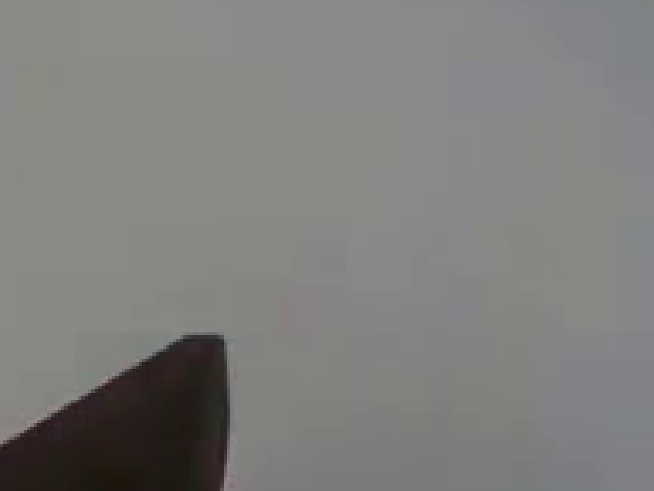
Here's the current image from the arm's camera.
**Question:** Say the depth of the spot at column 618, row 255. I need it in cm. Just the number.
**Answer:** 23.6

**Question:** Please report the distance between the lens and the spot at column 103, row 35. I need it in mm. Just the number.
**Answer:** 251

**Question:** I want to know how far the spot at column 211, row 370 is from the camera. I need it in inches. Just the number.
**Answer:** 4.0

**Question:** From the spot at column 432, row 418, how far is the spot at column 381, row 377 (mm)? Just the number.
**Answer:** 14

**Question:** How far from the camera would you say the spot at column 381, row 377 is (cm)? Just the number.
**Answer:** 23.3

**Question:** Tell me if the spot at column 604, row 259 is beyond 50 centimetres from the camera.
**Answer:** No.

